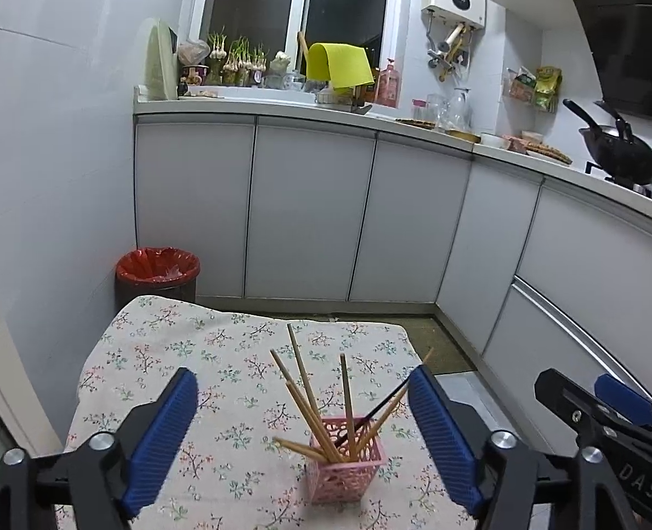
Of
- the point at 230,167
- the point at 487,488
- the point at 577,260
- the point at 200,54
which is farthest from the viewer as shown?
the point at 200,54

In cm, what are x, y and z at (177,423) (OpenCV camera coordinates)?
(-4.7, 5.0, 9.1)

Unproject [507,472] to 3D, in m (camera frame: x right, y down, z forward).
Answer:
(0.046, 0.049, 0.062)

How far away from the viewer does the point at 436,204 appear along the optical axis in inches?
47.64

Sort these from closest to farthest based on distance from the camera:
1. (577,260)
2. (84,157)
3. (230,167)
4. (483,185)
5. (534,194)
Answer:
(84,157)
(577,260)
(534,194)
(230,167)
(483,185)

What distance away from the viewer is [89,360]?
43.5cm

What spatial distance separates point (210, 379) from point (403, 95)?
5.180 ft

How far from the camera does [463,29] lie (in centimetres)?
133.4

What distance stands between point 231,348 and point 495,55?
1707 millimetres

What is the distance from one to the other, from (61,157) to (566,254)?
1209 millimetres

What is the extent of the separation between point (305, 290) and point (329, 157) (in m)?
0.491

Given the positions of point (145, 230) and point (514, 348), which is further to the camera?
point (145, 230)

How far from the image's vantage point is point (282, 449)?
16.24 inches

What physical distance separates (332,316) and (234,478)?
3.195 feet

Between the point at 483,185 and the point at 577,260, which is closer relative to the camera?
the point at 577,260

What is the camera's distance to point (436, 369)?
43.76 inches

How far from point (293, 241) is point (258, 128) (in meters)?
0.401

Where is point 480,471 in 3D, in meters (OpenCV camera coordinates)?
(0.041, 0.052, 0.068)

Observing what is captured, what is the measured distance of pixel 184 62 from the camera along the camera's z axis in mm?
1244

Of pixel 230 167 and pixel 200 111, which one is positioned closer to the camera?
pixel 200 111

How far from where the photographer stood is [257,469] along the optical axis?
375 mm

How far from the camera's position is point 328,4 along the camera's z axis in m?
1.394

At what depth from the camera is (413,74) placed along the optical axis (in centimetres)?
149.8
